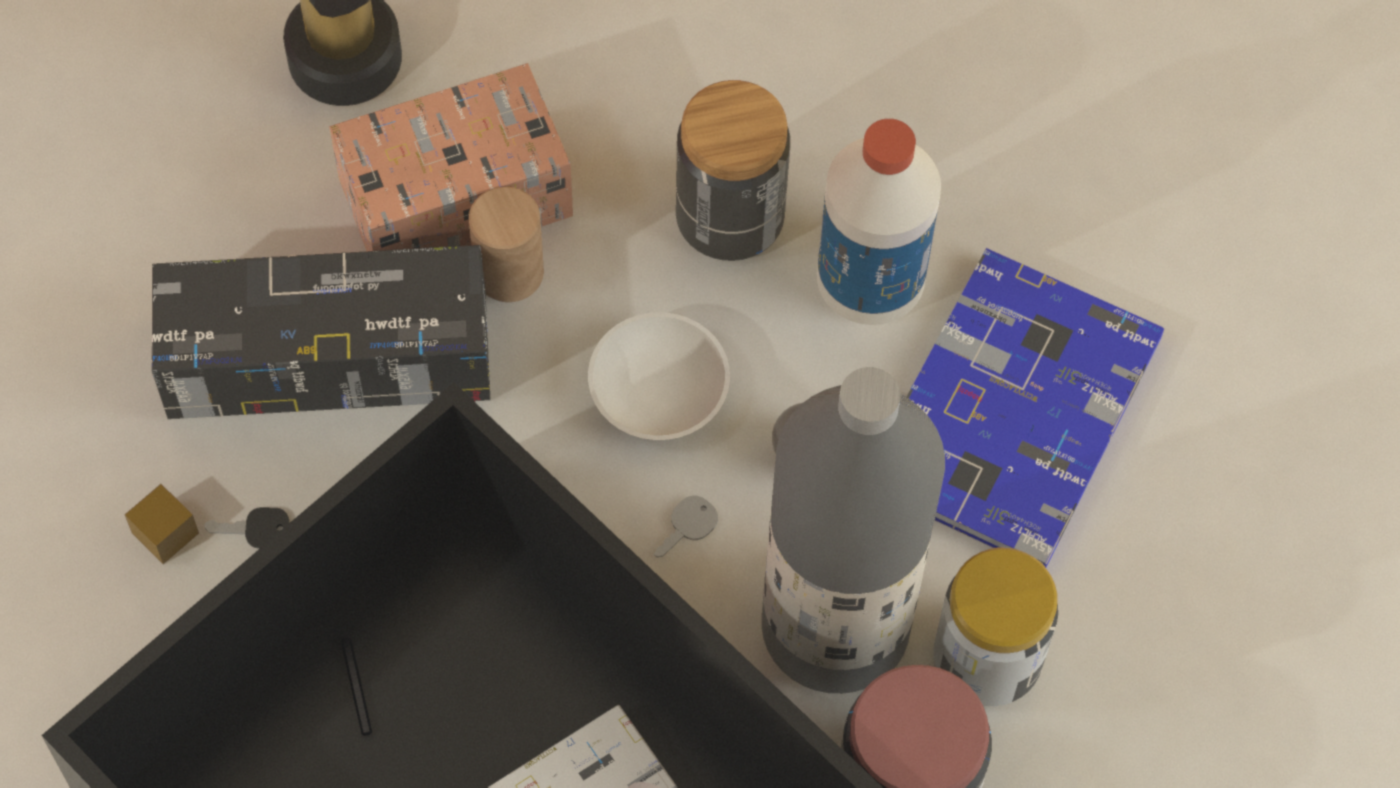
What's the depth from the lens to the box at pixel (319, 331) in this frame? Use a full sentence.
The box at pixel (319, 331) lies at roughly 1.79 meters from the camera.

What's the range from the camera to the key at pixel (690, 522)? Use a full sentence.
Measured from the camera, the key at pixel (690, 522) is 1.81 meters away.

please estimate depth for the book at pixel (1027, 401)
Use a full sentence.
The z-distance from the camera to the book at pixel (1027, 401) is 1.84 meters.

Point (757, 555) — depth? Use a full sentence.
In camera coordinates, point (757, 555) has a depth of 1.80 meters.

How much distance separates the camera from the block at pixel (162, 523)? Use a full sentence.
In this image, the depth of the block at pixel (162, 523) is roughly 1.78 meters.

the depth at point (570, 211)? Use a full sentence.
Point (570, 211) sits 1.89 meters from the camera.

